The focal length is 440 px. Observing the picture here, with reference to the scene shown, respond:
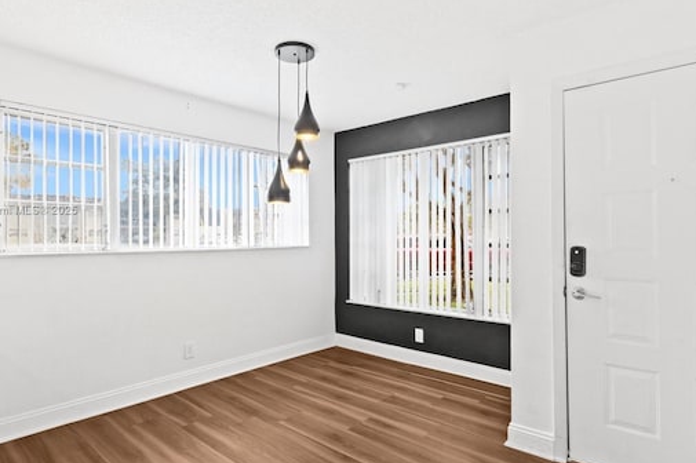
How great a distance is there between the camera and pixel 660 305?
233cm

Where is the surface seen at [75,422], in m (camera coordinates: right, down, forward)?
(-1.91, 1.33, 3.11)

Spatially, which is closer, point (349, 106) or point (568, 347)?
point (568, 347)

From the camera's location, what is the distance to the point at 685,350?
2.26 m

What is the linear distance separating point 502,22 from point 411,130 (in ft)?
6.54

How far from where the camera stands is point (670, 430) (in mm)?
2311

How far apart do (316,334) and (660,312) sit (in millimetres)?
3446

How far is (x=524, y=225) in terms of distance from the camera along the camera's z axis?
2.76 metres

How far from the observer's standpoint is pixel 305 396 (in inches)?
143

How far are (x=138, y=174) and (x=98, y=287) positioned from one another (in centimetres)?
93

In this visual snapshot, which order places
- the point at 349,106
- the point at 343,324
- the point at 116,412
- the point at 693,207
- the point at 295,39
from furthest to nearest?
1. the point at 343,324
2. the point at 349,106
3. the point at 116,412
4. the point at 295,39
5. the point at 693,207

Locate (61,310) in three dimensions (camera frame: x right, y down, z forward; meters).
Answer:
(-2.01, 0.55, 3.09)

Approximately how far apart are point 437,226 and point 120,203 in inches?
111

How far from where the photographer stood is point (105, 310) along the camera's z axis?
332 cm

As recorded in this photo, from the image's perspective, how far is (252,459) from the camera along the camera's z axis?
2.63 m

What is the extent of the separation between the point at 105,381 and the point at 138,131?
1.94 meters

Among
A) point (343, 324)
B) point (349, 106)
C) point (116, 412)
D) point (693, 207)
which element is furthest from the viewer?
point (343, 324)

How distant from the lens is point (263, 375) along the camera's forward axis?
4.16 m

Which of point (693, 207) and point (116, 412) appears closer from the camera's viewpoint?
point (693, 207)

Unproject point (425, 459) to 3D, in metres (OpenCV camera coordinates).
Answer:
(0.45, 1.32, 2.63)

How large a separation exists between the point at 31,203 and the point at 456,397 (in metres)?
3.44

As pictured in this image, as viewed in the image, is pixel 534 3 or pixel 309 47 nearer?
pixel 534 3

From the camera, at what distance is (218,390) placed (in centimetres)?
376
